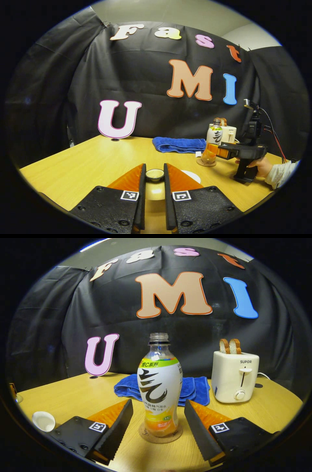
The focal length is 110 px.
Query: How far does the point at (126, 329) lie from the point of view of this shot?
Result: 528 millimeters
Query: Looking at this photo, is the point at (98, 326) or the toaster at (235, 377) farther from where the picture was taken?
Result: the point at (98, 326)
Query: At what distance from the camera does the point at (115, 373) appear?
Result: 599 millimeters
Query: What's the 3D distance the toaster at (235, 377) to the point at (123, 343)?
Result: 528 millimeters
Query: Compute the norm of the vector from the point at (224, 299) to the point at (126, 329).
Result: 554 millimeters
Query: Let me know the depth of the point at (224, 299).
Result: 374 millimeters
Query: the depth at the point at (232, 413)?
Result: 180 millimeters
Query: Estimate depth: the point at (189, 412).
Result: 114 millimeters
